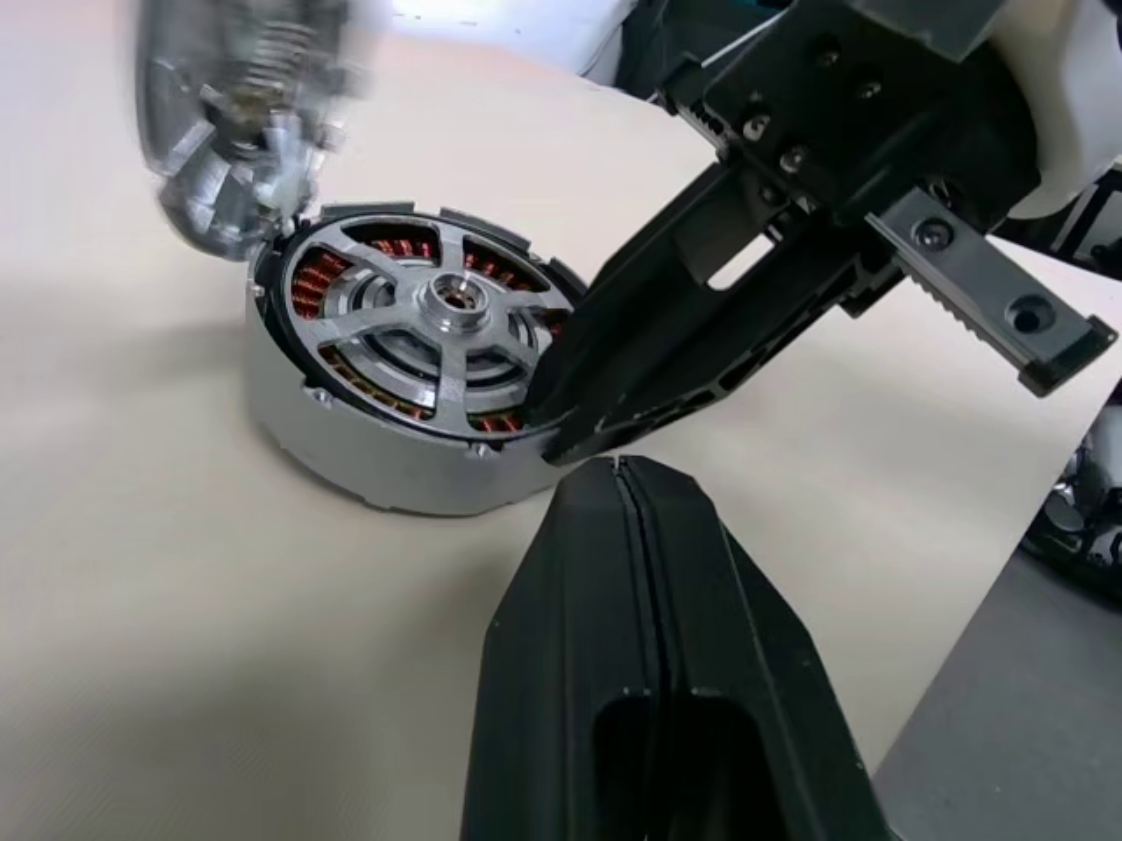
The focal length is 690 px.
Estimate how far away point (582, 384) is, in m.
0.153
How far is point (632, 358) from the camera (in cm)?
14.5
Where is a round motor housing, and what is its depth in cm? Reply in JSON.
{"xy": [404, 325], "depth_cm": 15.9}
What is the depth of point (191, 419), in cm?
16.0
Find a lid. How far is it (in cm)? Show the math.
Position in the image: (239, 77)
Opposite edges: (139, 130), (333, 130)
Span in pixels = 333 − 139 = 194 px
Actual span ≈ 3.8 cm
Depth = focal length × actual span ÷ span in pixels = 690 × 3.8 ÷ 194 = 13.5 cm
